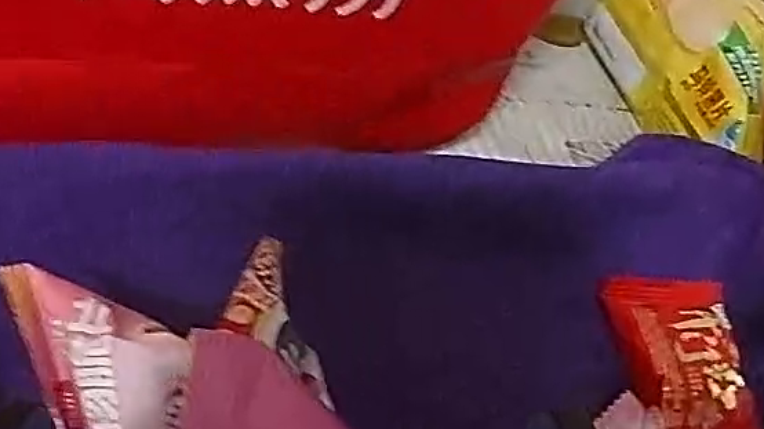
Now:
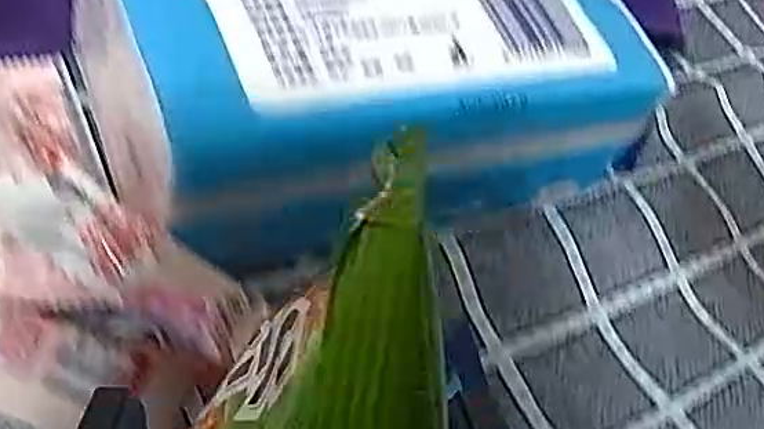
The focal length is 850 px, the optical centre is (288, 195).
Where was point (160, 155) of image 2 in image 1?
out of view
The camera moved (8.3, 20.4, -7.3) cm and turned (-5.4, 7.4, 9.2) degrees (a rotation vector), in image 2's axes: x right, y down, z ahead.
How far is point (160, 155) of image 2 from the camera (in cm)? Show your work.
In image 1: out of view, so can't triangulate
Depth by eye: about 18.0 cm
